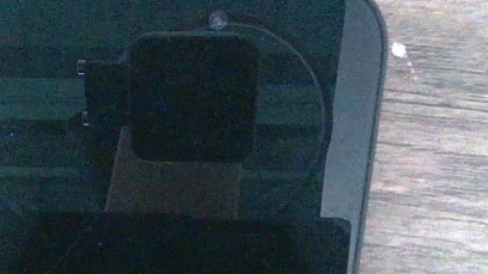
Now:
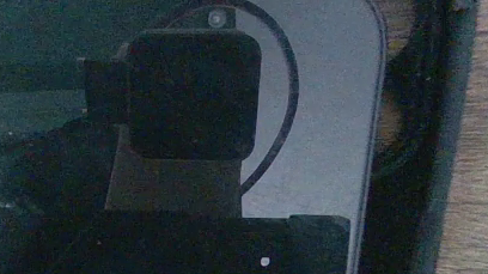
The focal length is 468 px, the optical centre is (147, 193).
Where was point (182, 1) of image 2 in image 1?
moved
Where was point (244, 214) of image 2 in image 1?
moved
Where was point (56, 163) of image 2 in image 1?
moved
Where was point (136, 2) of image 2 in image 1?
moved
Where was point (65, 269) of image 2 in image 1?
moved
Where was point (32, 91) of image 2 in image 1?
moved
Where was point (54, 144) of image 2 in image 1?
moved
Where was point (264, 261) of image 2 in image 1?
moved
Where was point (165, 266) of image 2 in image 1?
moved
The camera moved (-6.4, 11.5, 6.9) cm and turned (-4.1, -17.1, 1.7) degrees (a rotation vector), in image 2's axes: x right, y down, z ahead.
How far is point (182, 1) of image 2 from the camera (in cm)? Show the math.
In image 1: it moved, so can't triangulate
Depth ≈ 7.4 cm
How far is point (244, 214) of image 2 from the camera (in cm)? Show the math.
In image 1: it moved, so can't triangulate
Depth ≈ 7.9 cm
